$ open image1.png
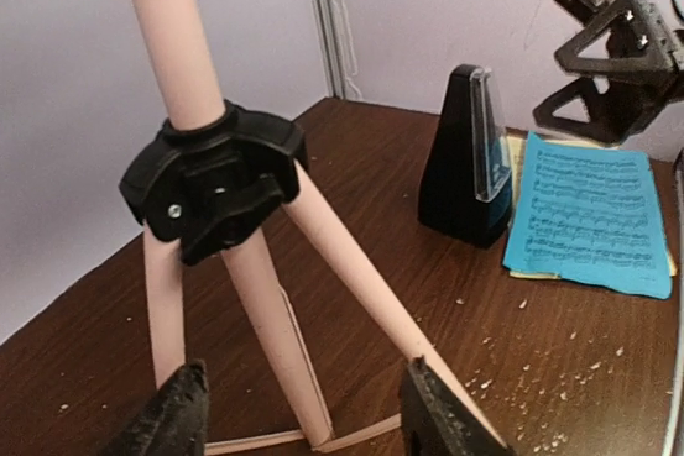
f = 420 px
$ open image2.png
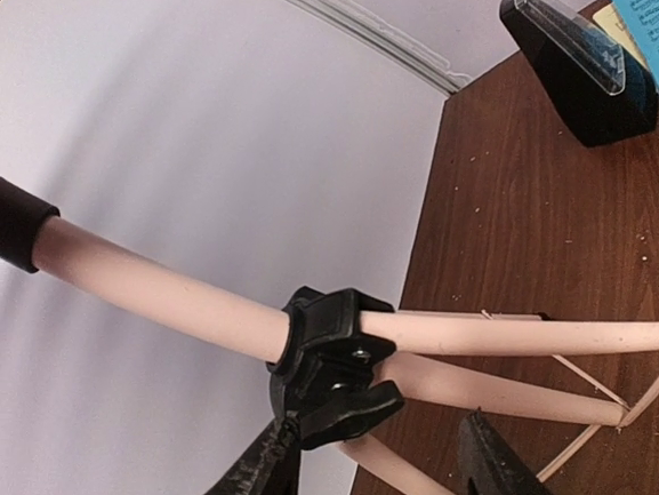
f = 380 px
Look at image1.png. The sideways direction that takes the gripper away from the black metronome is left.
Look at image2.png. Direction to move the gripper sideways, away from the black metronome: left.
